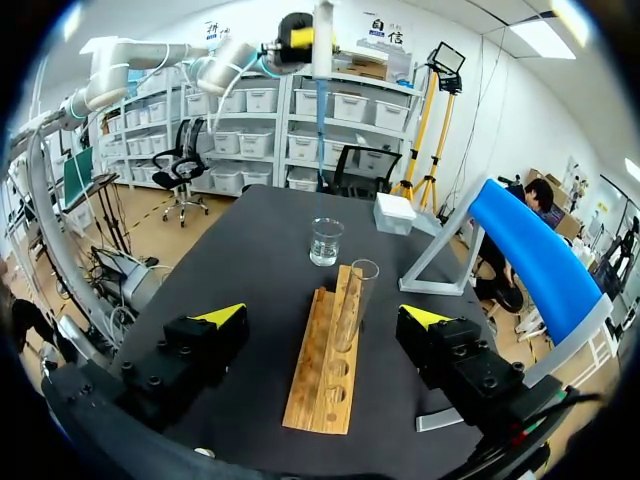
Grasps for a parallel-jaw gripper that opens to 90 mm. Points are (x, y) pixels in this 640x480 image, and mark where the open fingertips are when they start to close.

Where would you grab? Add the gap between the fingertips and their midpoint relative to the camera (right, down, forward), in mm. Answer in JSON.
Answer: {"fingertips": [[306, 236], [345, 243]], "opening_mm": 83, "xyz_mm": [4, 13, 433]}

